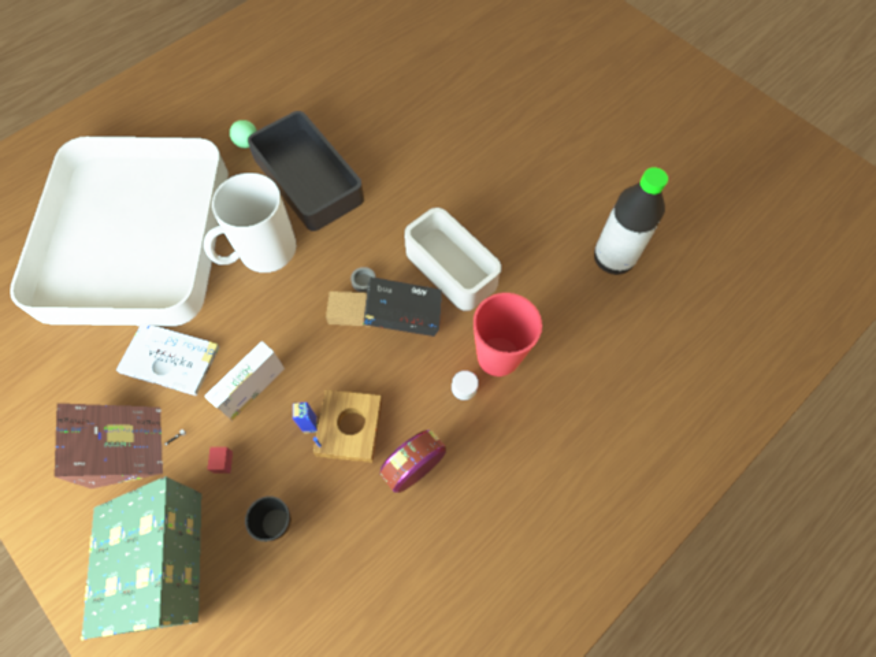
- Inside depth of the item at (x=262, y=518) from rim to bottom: 4.6 centimeters
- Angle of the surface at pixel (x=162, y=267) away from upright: 90 degrees
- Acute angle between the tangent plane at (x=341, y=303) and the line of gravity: 90 degrees
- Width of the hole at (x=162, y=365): 3.0 centimeters
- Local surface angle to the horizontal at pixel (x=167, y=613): 90 degrees
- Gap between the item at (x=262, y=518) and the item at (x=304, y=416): 9.3 centimeters
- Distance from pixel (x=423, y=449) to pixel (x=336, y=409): 14.8 centimeters
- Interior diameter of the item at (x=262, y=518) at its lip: 4.8 centimeters
